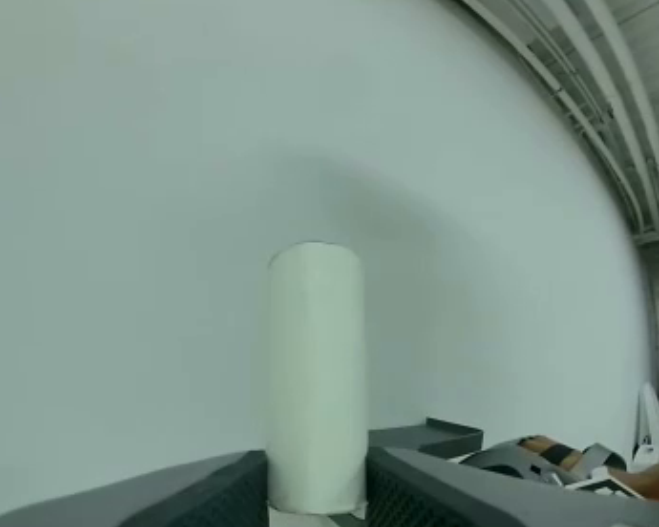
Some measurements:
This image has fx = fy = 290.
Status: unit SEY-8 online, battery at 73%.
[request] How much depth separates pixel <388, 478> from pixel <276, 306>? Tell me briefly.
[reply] Just about 3.1 cm.
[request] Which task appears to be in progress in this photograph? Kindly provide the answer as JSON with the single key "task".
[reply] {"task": "gripping an upright cylindrical object"}
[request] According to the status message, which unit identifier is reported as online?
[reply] SEY-8
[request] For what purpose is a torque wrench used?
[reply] A torque wrench is used to tighten a fastener to a specified torque.
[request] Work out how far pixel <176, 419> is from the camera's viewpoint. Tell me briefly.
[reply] Roughly 20.9 cm from the viewpoint.
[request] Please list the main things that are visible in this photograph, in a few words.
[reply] Pale cylinder, dark gripper fingers, overhead pipes, dark ledge
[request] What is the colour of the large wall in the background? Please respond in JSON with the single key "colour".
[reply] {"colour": "white"}
